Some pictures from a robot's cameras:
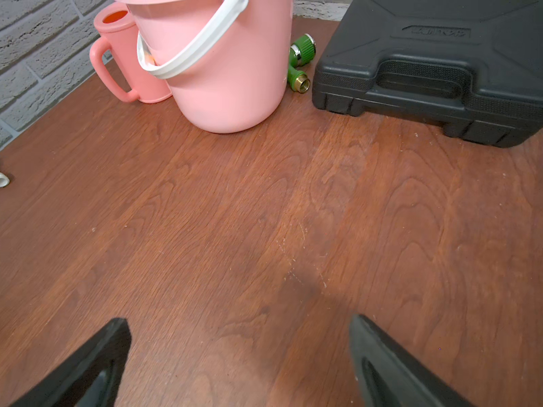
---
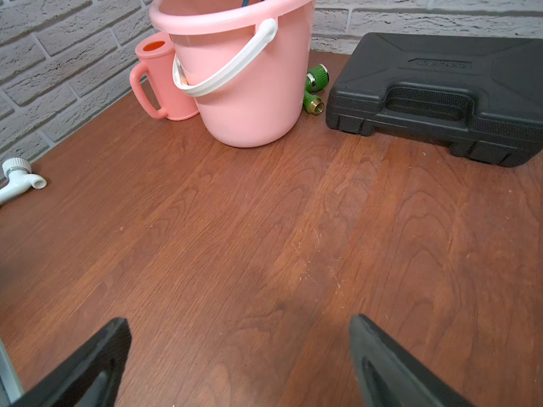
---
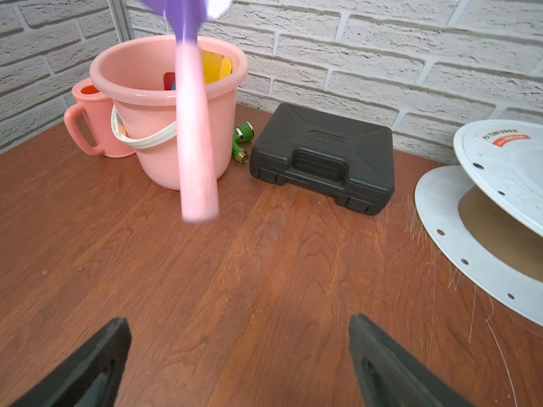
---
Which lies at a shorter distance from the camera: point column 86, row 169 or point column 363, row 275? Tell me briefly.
Pretty sure it's point column 363, row 275.
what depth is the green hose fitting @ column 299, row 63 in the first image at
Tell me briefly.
I'd say 15.4 inches.
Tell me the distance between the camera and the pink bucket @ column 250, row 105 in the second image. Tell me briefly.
I'd estimate 12.0 inches.
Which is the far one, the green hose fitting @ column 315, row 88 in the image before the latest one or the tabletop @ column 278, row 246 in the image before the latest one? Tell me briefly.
The green hose fitting, by depth.
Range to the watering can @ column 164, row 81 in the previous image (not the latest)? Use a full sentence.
The camera is 15.3 inches from the watering can @ column 164, row 81 in the previous image (not the latest).
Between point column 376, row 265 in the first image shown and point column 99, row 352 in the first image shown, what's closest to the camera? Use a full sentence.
Point column 99, row 352 in the first image shown is closer.
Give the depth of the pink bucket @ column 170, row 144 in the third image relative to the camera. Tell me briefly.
Looks like 12.2 inches.
